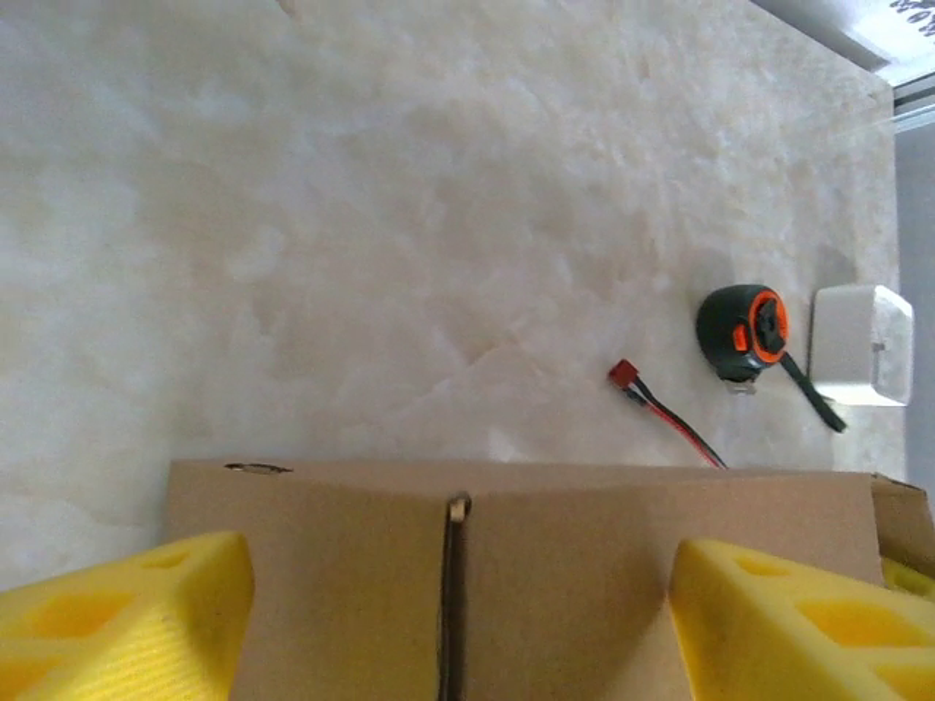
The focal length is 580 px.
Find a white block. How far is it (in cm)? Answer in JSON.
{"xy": [862, 322], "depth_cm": 42.2}
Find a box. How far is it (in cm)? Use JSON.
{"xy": [417, 580], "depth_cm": 7.8}
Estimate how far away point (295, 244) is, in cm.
22.7
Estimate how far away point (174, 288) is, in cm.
20.3
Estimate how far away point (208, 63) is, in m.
0.211
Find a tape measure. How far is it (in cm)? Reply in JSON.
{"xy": [741, 324], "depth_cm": 34.1}
